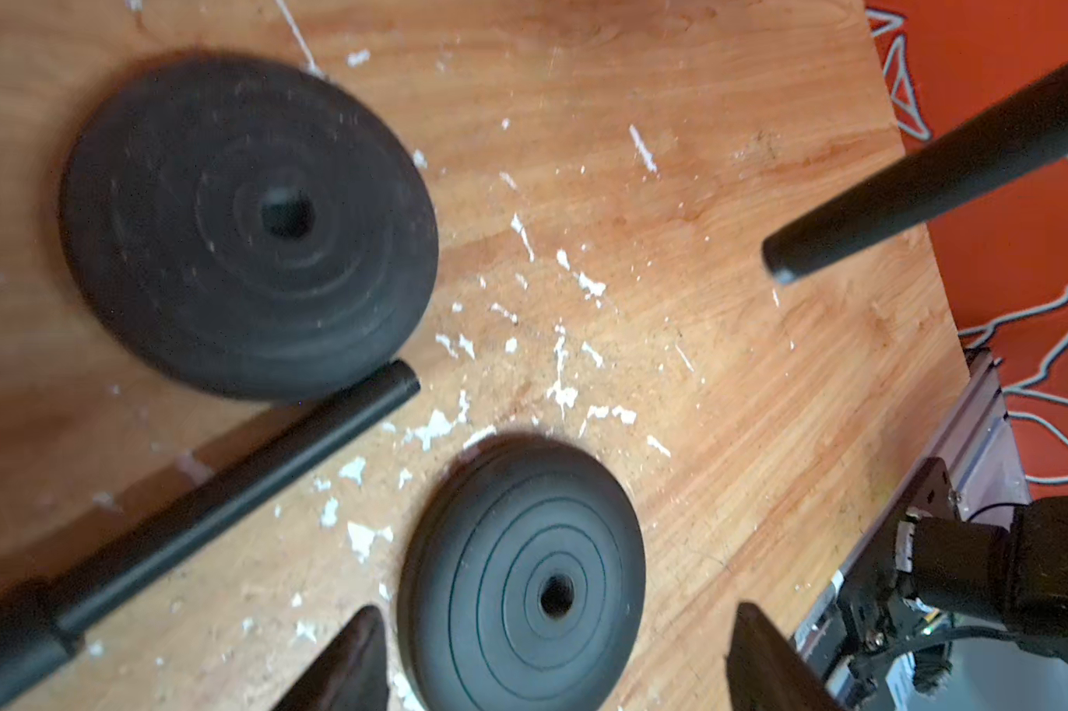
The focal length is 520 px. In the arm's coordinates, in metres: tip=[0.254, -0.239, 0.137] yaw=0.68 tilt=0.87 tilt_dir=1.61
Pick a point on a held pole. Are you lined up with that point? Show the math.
Held pole: at (1014, 131)
Spot straight below the gripper: (363, 535)
Gap right in the image: about 0.082 m
Gap up in the image: about 0.093 m
Image right, in the arm's axes = (cos(yaw), sin(yaw)) = (cos(0.68), sin(0.68)) = (0.778, 0.629)
Image up, in the arm's axes = (-sin(yaw), cos(yaw)) = (-0.629, 0.778)
Move = gap right * image right + gap up * image up = 0.082 * (0.778, 0.629) + 0.093 * (-0.629, 0.778) = (0.005, 0.124) m
Target = tip + move = (0.254, -0.239) + (0.005, 0.124) = (0.259, -0.115) m
Distance to move = sqrt(0.005^2 + 0.124^2) = 0.124 m
Lined up (within 0.02 m)? 0.124 >= 0.02, so no
